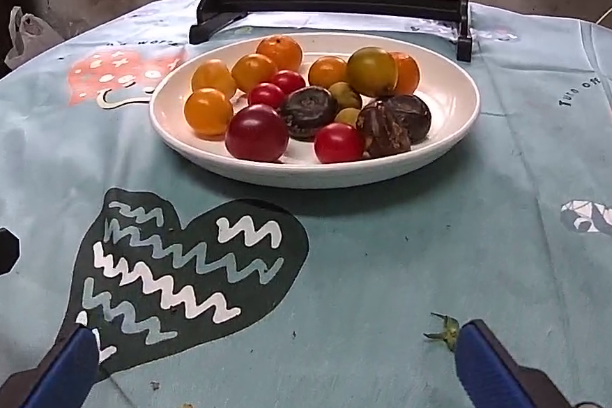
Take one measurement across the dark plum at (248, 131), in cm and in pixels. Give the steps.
Real size ≈ 3.9 cm
Edge pixels: (227, 129), (288, 137)
Size in the image = √((288 − 227)² + (137 − 129)²) = 62 px
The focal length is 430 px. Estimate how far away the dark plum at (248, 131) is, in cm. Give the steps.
Distance = focal length × real size / size in the image = 430 × 3.9 / 62 = 27.0 cm
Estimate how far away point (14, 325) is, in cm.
19.7
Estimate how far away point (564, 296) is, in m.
0.176
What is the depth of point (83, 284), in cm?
22.0
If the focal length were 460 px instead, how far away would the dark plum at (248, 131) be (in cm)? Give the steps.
Distance = focal length × real size / size in the image = 460 × 3.9 / 62 = 28.9 cm
